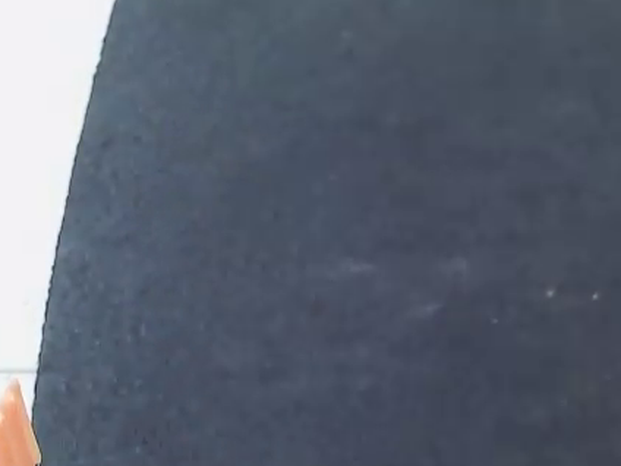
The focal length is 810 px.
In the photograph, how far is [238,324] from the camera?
43.7cm

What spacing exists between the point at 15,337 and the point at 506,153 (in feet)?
1.054

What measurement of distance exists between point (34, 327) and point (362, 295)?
0.200m

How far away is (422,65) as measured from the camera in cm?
52.5

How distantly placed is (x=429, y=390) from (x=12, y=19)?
1.536 ft

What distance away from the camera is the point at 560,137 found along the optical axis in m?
0.483

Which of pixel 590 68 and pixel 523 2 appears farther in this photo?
pixel 523 2

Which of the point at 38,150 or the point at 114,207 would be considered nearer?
the point at 114,207

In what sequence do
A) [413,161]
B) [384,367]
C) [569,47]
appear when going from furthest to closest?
[569,47], [413,161], [384,367]

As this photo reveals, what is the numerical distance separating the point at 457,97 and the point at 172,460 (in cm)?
28.5

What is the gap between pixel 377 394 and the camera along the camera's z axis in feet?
1.336

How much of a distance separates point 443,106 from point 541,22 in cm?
11.2

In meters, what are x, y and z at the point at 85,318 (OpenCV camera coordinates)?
(-0.130, 0.048, 0.449)

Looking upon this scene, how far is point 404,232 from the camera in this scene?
0.458 meters

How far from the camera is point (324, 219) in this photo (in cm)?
46.8

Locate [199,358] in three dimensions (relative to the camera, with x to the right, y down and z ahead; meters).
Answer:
(-0.060, 0.067, 0.428)

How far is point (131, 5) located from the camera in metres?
0.596

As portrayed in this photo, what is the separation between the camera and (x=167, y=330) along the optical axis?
439mm

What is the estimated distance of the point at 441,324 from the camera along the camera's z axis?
16.72 inches

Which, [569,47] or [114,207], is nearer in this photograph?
[114,207]

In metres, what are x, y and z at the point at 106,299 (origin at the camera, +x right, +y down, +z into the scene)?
(-0.118, 0.038, 0.454)

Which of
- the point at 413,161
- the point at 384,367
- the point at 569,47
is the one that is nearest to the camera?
the point at 384,367

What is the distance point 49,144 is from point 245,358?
22.6 centimetres
